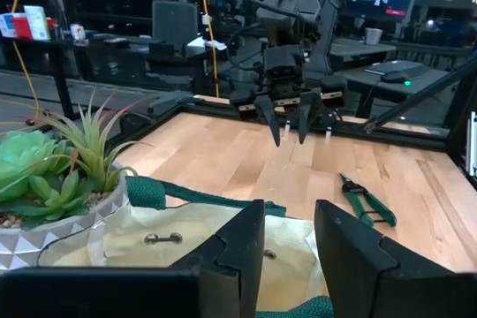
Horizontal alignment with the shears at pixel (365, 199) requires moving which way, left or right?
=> right
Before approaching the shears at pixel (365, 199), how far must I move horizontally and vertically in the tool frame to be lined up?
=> right: 16.9cm, down: 17.7cm
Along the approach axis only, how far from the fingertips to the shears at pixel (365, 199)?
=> 35.3cm
